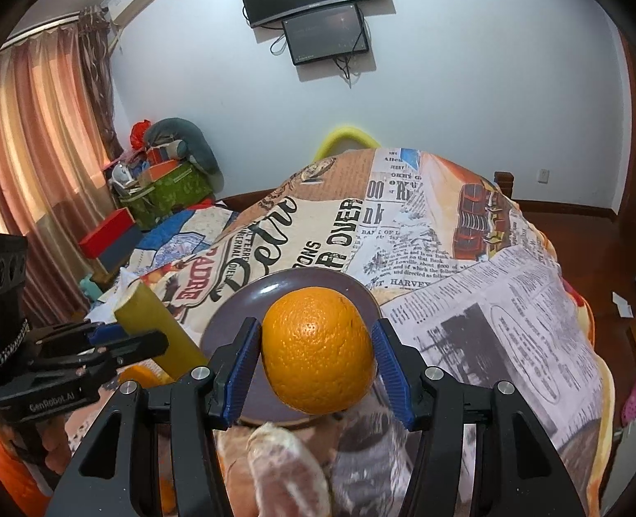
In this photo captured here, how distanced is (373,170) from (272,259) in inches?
12.09

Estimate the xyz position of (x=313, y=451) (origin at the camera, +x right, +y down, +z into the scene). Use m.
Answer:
(-0.003, 0.150, 0.157)

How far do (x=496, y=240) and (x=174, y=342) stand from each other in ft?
1.37

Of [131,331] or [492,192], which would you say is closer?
[131,331]

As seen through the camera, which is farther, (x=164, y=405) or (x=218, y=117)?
(x=218, y=117)

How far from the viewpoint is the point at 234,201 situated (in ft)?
3.29

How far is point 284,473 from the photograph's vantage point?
0.415ft

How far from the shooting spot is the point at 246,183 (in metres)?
1.65

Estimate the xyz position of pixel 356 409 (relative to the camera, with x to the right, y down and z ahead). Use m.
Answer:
(0.032, 0.123, 0.181)

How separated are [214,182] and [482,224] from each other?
1.76m

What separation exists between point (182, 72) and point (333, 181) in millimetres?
1554

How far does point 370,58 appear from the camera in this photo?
988mm

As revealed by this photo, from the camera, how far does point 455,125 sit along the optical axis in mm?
1094

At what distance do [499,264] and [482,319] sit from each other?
0.11m

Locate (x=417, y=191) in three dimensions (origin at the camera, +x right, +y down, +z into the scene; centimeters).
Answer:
(19.6, -13.2, 46.8)

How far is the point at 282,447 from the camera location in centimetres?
14.4

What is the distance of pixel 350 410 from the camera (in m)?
0.18

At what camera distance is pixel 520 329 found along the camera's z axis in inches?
7.90

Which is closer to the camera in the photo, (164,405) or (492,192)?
(164,405)

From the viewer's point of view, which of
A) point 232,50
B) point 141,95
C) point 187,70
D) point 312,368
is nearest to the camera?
point 312,368

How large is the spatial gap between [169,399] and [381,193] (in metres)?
0.48

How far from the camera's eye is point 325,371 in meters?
0.10

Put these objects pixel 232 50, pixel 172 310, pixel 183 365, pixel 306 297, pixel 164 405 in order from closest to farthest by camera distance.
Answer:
pixel 164 405
pixel 306 297
pixel 183 365
pixel 172 310
pixel 232 50
